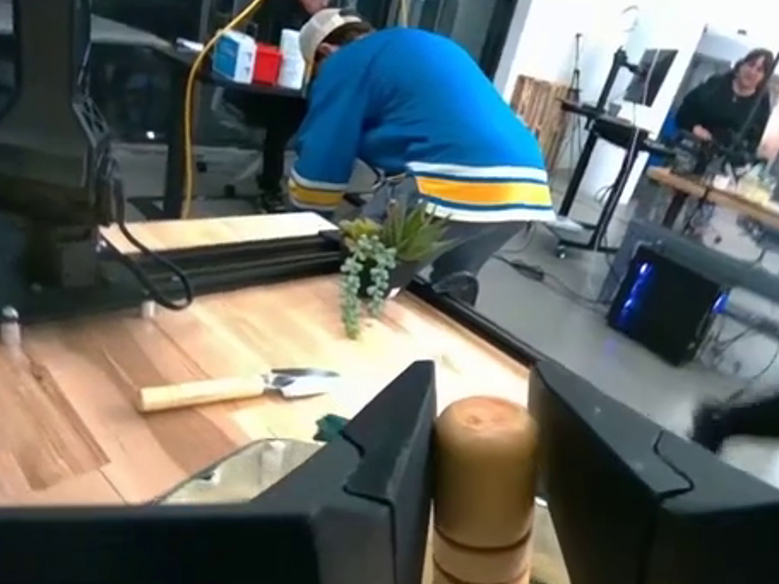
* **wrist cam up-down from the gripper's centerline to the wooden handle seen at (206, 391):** 172 mm down.
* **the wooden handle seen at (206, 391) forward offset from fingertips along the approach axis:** 279 mm.
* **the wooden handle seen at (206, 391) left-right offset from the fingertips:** 193 mm left.
